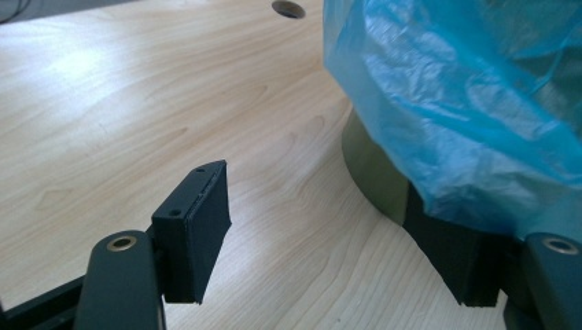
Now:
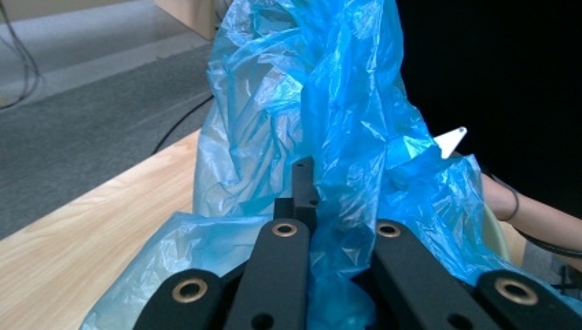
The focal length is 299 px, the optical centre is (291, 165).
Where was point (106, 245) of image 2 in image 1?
[76, 76]
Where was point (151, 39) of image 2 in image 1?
out of view
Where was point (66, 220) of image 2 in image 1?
[17, 38]
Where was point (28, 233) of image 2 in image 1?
out of view
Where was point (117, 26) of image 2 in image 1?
out of view
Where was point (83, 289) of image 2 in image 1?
[29, 121]
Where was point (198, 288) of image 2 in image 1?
on the gripper
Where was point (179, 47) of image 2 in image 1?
out of view
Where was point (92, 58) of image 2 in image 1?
out of view
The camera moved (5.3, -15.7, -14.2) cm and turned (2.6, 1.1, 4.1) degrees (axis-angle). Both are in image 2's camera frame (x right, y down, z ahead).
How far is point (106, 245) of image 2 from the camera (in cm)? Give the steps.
Match in image 1: (76, 76)
Lens distortion: small
Corrected for the turn = (76, 76) rotated by (-2.6, -1.1, -4.1) degrees = (64, 105)
Disparity in y = 105 - 245 = -140 px
Pixels from centre = 105 - 165 = -60 px
Depth = (focal length * move down - pixels from centre * move ahead) / disparity = (299 * (-15.7) - (-60) * (-14.2)) / (-140) = (-4694.3 - 852) / (-140) = -5546.3 / (-140) = 39.6 cm
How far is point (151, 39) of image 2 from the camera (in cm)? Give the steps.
Match in image 1: out of view, so can't triangulate
Depth by eye: about 188.0 cm
